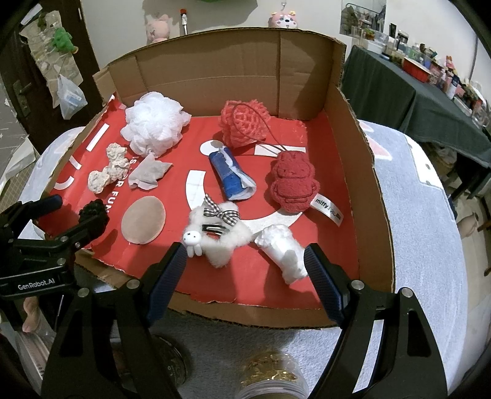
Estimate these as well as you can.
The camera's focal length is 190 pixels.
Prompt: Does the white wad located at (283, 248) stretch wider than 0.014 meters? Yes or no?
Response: Yes.

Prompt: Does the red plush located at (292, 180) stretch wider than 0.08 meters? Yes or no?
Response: No.

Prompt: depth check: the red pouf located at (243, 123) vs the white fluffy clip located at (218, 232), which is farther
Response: The red pouf.

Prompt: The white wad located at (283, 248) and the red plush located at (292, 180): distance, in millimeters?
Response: ~63 millimeters.

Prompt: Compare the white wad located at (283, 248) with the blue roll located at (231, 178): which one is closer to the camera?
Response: The white wad.

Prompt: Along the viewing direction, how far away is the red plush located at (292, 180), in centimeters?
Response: ~16.8 centimeters.

